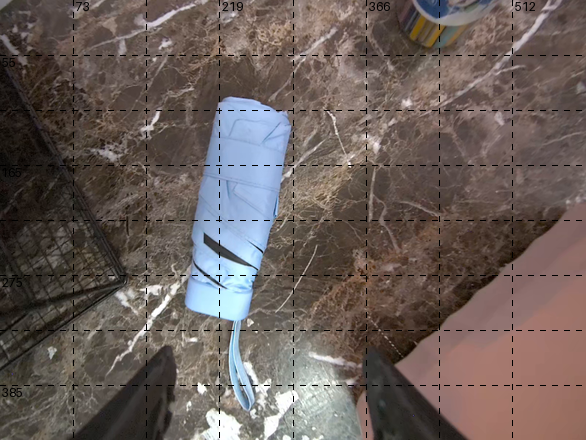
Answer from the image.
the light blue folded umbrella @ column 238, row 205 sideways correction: left: 2.1 centimetres
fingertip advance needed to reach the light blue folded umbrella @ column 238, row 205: 10.4 centimetres
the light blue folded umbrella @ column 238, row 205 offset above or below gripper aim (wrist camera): up: 1.4 centimetres
